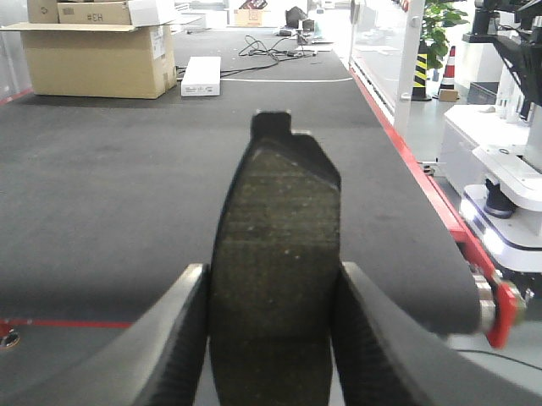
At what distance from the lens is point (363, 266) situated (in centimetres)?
62.3

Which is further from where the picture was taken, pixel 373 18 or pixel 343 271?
pixel 373 18

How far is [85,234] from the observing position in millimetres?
706

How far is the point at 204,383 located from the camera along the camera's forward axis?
0.586 ft

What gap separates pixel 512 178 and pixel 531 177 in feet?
0.201

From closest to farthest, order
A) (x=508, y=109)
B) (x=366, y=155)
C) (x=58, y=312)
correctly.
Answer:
(x=58, y=312) < (x=366, y=155) < (x=508, y=109)

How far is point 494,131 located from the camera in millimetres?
2040

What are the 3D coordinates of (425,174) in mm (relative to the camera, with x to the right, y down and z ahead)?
(332, -31, 900)

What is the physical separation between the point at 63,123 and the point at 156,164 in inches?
18.27

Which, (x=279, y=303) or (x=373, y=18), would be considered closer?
(x=279, y=303)

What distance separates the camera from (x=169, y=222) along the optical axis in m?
0.736

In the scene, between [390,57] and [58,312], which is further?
[390,57]

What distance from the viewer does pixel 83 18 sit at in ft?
4.626

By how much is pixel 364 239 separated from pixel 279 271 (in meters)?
0.596

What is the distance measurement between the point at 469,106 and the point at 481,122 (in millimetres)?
281

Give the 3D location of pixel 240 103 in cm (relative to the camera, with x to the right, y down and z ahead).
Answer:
(-10.1, -29.5, 143.9)

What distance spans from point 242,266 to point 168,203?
0.713 m

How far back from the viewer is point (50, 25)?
136.2cm

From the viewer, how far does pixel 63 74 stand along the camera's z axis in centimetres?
147.3

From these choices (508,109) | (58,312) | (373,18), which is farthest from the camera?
(508,109)

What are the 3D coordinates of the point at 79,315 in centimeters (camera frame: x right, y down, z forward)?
(-27.6, 18.3, 61.0)

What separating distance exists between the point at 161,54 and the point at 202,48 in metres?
1.185

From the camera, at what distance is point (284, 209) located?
112 millimetres
